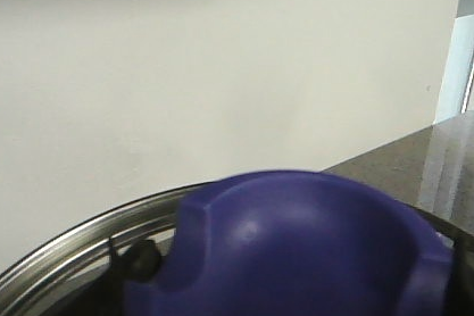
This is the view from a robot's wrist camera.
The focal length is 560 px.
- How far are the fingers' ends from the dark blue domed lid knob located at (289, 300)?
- 1.1 cm
